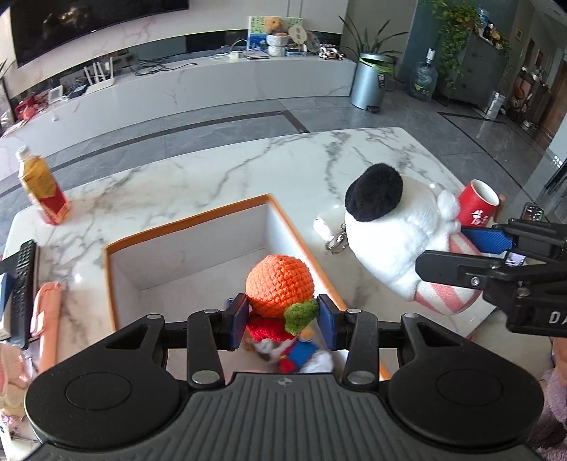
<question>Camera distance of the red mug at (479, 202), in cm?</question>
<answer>About 43.0 centimetres.</answer>
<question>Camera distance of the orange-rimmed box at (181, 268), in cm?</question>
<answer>About 34.5 centimetres.</answer>
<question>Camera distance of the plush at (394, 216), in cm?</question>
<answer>About 14.7 centimetres.</answer>
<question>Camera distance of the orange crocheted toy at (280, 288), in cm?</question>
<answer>About 13.5 centimetres.</answer>
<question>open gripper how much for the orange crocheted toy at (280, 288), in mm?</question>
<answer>About 35 millimetres.</answer>
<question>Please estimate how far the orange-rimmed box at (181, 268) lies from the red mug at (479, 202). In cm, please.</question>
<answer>About 55.9 centimetres.</answer>
